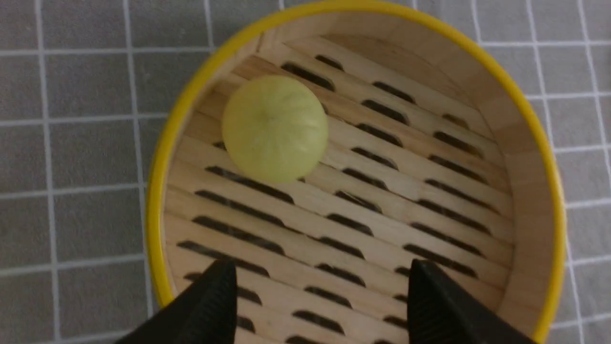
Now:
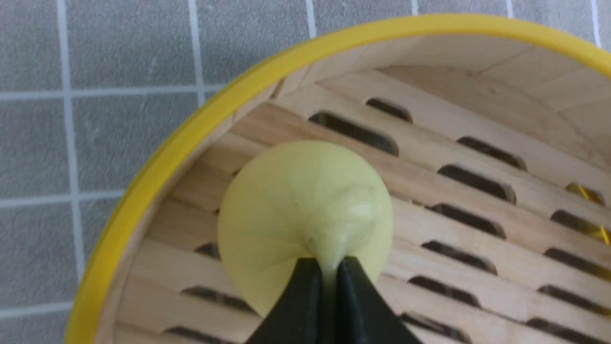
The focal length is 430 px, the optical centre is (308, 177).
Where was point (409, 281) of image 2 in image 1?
[343, 171]
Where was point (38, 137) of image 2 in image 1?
[112, 78]
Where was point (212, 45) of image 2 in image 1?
[218, 21]
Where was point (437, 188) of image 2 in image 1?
[360, 114]
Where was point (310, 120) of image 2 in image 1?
[282, 68]
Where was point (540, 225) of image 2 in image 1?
[425, 140]
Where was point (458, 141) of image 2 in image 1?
[373, 84]
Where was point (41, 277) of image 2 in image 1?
[114, 165]
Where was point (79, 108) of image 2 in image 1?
[137, 60]
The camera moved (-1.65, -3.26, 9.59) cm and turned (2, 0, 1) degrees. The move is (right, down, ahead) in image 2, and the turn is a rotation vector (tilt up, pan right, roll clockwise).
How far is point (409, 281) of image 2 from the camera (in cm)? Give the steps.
In image 1: (343, 171)
Lens distortion: small
With the camera's turn undone = (343, 171) rotated by (-2, 0, -1) degrees = (343, 185)
Parallax in y = 185 − 281 = -96 px
Pixels from centre = 185 − 177 = 8 px
Depth = (focal length × move down − pixels from centre × move ahead) / parallax = (430 × (-3.26) − 8 × 9.59) / (-96) = (-1401.8 − 76.72) / (-96) = -1478.52 / (-96) = 15.4 cm
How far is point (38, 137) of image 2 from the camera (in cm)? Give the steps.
In image 1: (112, 78)
Lens distortion: small
With the camera's turn undone = (112, 78) rotated by (-2, 0, -1) degrees = (112, 97)
Parallax in x = 112 − 38 = 74 px
Pixels from centre = 112 − 308 = -196 px
Depth = (focal length × move right − pixels from centre × move ahead) / parallax = (430 × (-1.65) − (-196) × 9.59) / 74 = (-709.5 − (-1879.64)) / 74 = 1170.14 / 74 = 15.8 cm
